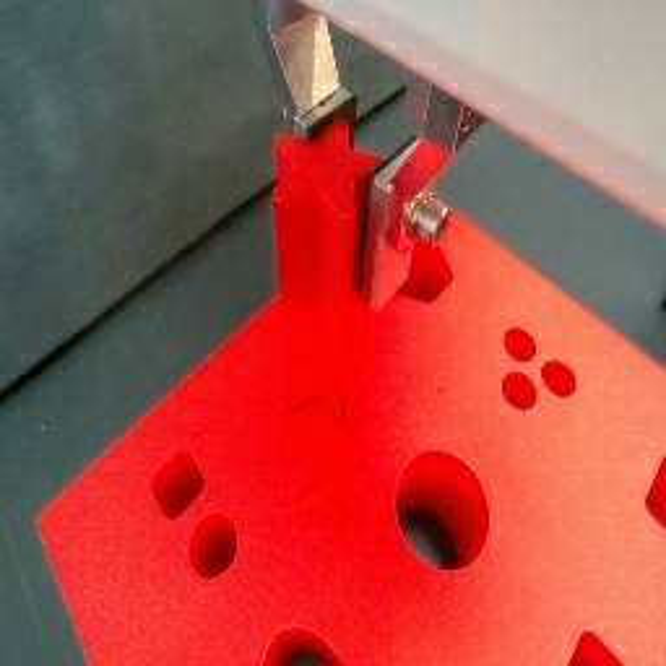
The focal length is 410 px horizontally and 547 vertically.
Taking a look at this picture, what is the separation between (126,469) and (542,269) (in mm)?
269

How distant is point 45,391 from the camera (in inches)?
9.45

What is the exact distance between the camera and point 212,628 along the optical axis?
0.14 metres

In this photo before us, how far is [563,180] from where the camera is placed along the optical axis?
323mm

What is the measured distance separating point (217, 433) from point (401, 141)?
10.10 inches

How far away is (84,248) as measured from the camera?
24.7 cm

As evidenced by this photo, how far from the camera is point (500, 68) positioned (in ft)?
0.22

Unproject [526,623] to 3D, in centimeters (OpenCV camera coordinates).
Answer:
(6.9, 7.4, 13.8)

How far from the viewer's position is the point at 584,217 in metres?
0.30

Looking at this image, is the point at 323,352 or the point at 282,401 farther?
the point at 282,401

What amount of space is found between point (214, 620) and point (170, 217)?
0.656 ft

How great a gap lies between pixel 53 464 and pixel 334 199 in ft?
0.66

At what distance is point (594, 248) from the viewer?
0.946 ft

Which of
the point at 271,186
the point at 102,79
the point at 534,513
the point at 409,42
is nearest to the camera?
the point at 409,42

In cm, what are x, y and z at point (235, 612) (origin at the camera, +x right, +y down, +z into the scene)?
(-3.1, 7.2, 14.1)

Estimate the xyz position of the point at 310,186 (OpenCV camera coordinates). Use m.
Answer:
(-0.004, -0.032, 0.115)

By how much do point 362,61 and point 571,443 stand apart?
280 mm

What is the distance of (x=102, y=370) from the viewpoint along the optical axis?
9.70 inches

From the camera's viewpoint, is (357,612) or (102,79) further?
(102,79)

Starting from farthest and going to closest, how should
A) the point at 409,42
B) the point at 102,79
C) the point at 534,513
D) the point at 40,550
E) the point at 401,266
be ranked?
the point at 102,79 → the point at 40,550 → the point at 534,513 → the point at 401,266 → the point at 409,42

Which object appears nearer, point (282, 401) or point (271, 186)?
point (282, 401)

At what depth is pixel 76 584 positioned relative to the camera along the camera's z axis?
0.14m

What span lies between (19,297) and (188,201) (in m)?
0.11
